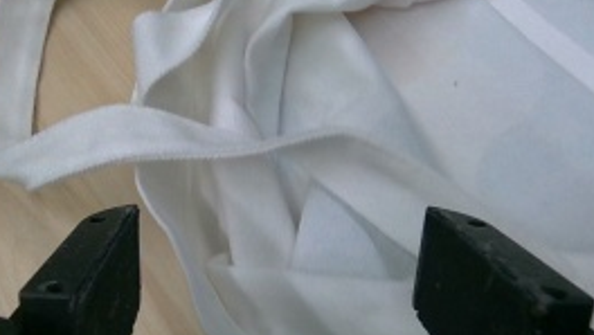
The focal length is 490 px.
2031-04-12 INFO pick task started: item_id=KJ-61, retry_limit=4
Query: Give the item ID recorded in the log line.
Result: KJ-61
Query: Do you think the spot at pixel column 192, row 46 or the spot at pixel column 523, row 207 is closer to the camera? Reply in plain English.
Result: Should be the spot at pixel column 192, row 46.
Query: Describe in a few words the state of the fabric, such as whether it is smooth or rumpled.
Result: Rumpled, with loose folds
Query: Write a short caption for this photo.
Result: White cloth between black gripper fingers
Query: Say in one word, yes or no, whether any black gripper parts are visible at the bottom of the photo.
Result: Yes
